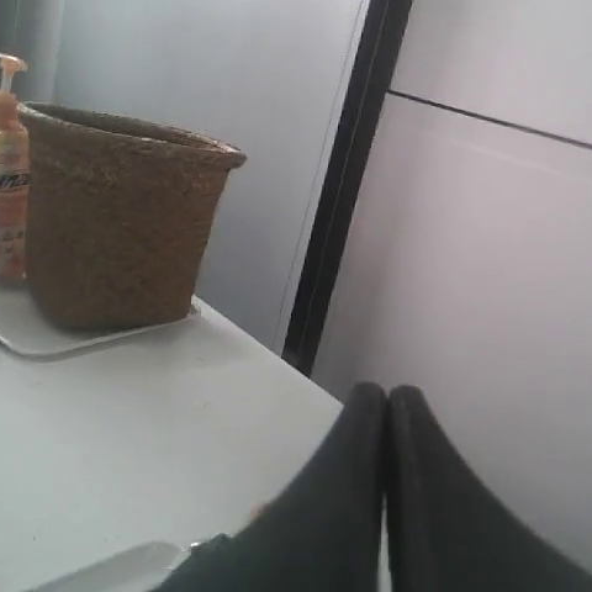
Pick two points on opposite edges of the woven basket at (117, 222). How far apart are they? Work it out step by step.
True size ≈ 26.8 cm
Edges: (100, 330), (135, 118)
Size in pixels = √((135 − 100)² + (330 − 118)²) = 215 px
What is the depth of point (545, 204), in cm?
92.6
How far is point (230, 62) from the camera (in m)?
1.174
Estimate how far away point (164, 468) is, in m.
0.526
